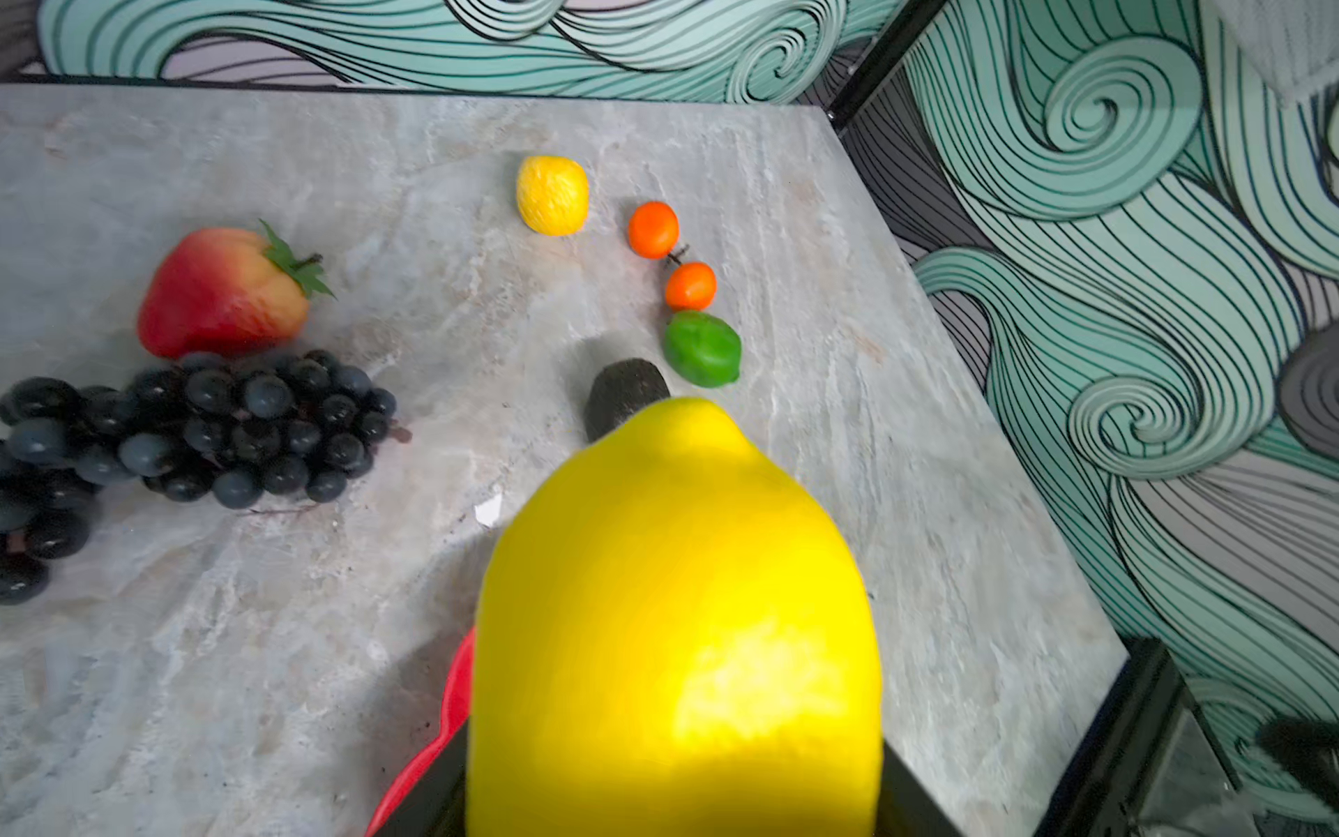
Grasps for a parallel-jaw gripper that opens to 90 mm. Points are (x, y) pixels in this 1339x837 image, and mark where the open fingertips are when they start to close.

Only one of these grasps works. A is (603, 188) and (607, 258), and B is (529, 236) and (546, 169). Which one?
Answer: B

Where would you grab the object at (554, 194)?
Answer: [[510, 163], [589, 247]]

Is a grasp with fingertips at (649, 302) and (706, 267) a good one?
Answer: No

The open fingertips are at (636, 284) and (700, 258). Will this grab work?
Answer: No

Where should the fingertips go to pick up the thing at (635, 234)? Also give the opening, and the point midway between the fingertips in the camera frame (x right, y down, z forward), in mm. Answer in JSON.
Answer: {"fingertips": [[625, 213], [669, 273]], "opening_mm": 62, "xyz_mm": [-11, -151, 404]}

